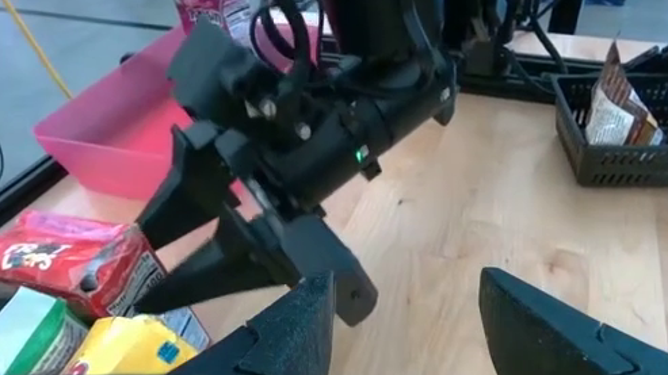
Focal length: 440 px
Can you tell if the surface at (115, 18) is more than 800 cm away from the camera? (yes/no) no
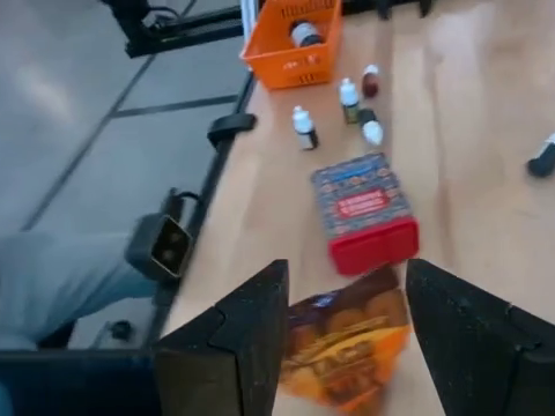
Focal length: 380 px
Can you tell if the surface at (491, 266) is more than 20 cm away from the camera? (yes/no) yes
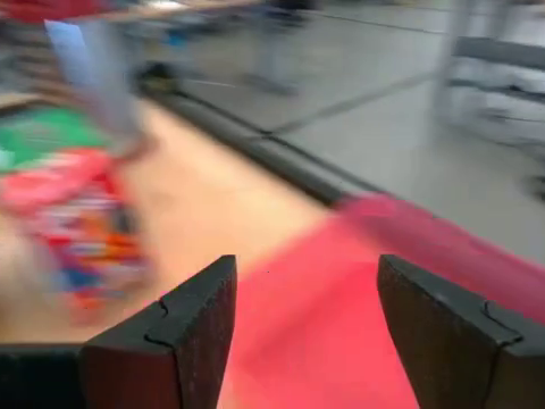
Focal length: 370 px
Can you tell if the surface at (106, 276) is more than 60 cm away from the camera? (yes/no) no
